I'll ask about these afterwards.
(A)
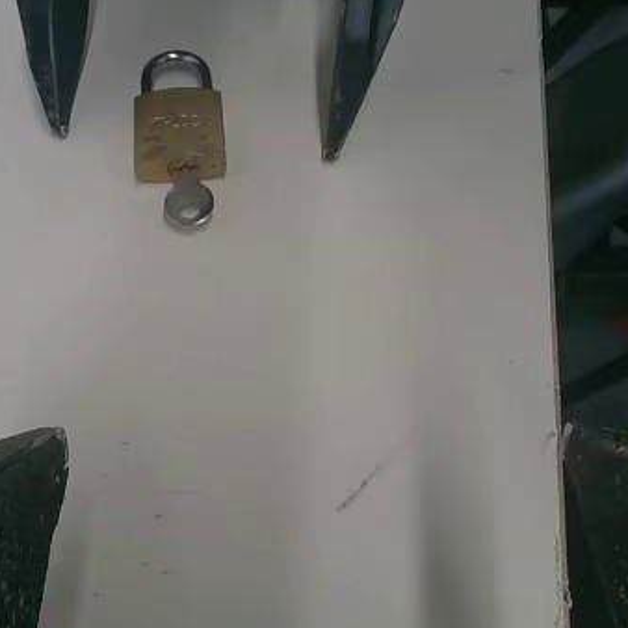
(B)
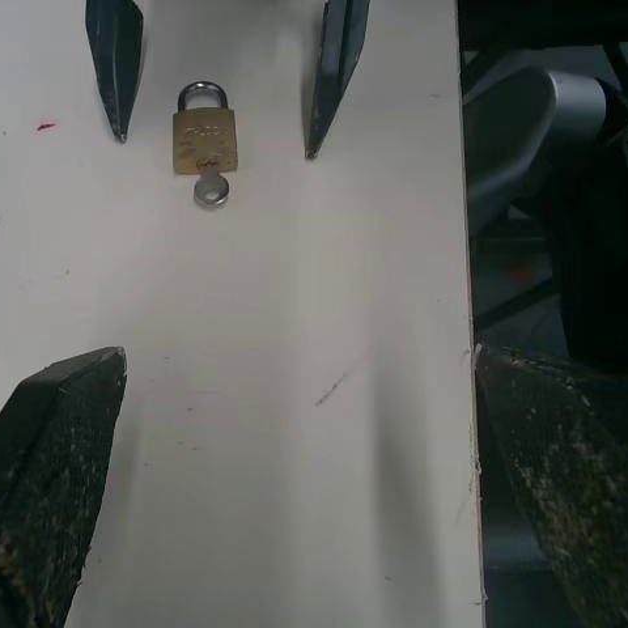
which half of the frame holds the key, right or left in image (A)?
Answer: Left
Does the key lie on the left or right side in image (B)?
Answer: Left
